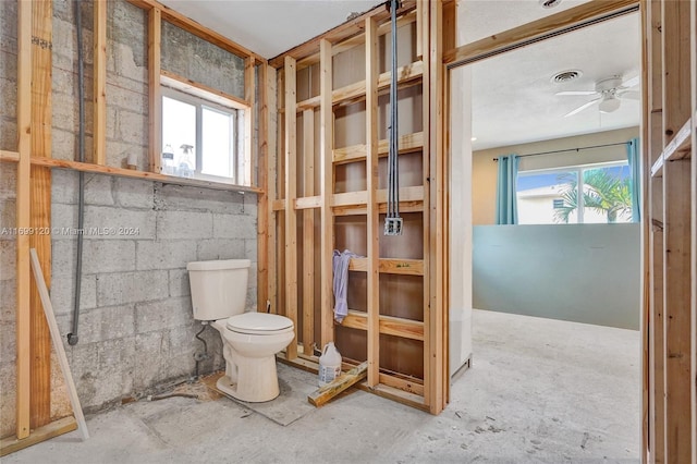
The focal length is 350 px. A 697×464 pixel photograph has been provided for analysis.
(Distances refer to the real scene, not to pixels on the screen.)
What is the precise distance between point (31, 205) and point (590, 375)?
12.0 feet

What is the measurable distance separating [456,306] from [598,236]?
109 inches

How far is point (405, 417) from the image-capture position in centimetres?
194

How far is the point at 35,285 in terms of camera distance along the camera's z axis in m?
1.75

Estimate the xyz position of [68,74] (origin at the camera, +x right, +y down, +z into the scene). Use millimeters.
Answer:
(-1508, -846, 1878)

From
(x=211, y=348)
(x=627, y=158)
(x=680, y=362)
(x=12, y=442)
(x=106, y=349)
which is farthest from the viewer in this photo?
(x=627, y=158)

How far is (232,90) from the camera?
269 cm

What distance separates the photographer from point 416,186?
7.13 ft

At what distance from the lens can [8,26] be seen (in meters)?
1.70

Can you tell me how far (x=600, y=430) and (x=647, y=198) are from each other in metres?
1.27

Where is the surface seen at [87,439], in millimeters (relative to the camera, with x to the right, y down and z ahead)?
(-1269, 1009, 1699)

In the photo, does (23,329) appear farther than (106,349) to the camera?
No

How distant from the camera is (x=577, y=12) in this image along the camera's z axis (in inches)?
63.7

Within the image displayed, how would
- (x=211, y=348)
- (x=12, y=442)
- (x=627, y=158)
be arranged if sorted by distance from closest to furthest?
1. (x=12, y=442)
2. (x=211, y=348)
3. (x=627, y=158)

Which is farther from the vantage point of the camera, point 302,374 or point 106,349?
point 302,374

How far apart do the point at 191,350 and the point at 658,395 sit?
2.45 meters

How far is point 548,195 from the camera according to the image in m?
5.18

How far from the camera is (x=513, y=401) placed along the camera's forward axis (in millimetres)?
2156

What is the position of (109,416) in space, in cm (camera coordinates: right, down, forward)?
(-130, 101, 191)

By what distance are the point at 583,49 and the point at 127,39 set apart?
3.24 meters

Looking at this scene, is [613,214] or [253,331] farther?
[613,214]

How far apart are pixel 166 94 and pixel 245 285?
4.67 ft

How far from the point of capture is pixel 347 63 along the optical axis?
8.38 feet
